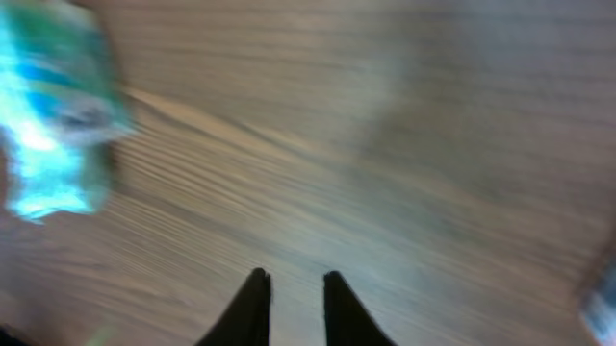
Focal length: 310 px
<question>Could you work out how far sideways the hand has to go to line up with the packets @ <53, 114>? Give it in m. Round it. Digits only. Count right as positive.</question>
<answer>-0.13</answer>
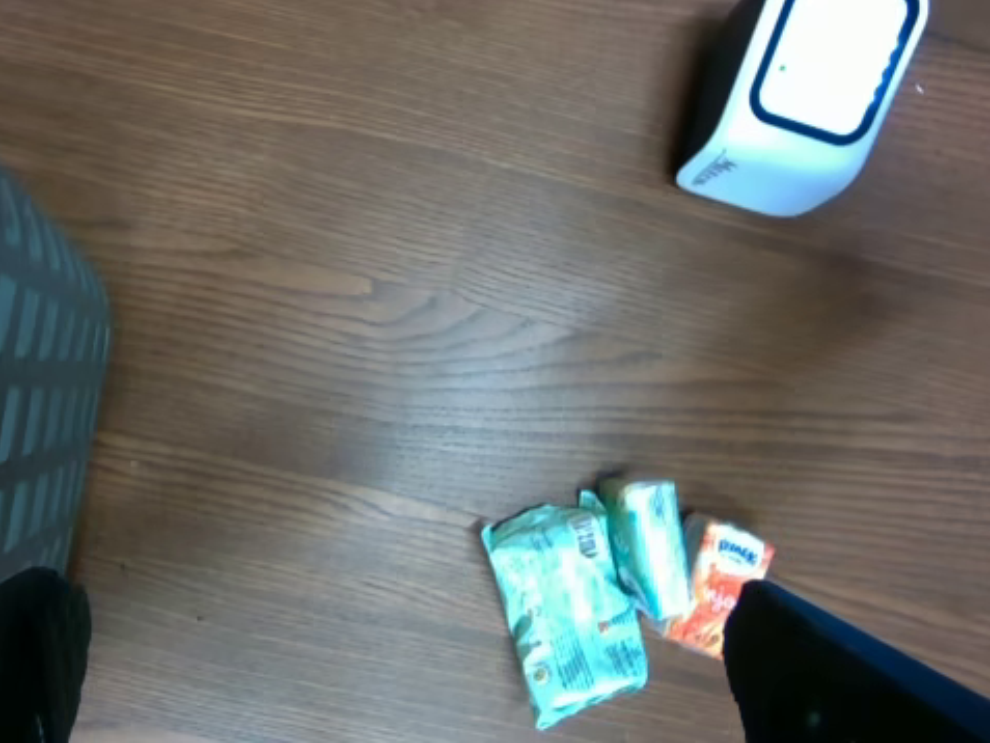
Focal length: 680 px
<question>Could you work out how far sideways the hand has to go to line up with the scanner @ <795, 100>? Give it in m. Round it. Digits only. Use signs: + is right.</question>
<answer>0.22</answer>
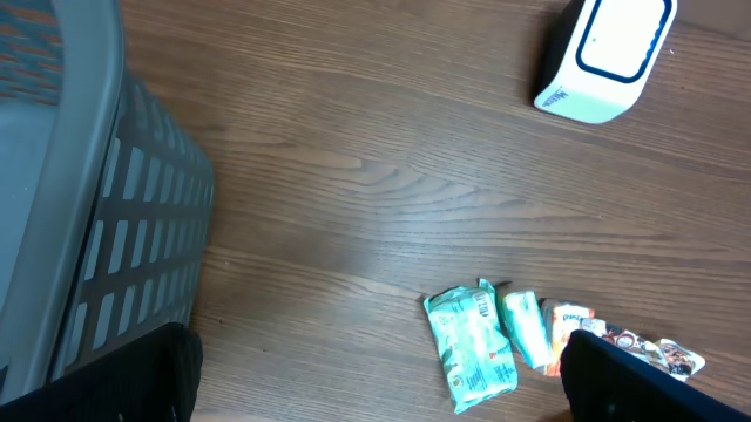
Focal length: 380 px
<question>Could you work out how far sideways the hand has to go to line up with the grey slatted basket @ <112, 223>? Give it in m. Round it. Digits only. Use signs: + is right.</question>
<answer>-0.12</answer>
